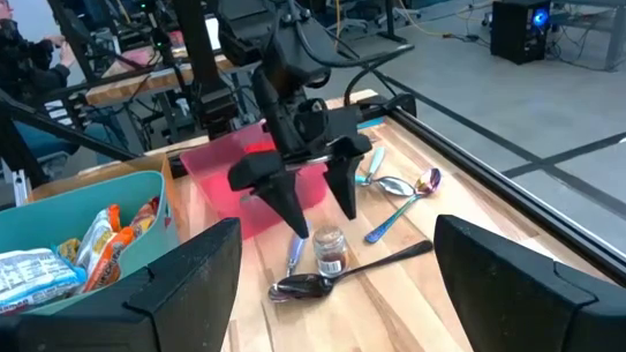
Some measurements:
distance camera pixel (25, 64)
Use m.
1.60 m

distance camera pixel (329, 19)
Use m.
4.66 m

distance camera pixel (308, 349)
Use m.
0.39 m

distance camera pixel (63, 8)
Use m.
1.60 m

distance camera pixel (160, 344)
Use m.
0.06 m

distance camera pixel (562, 5)
Use m.
3.14 m

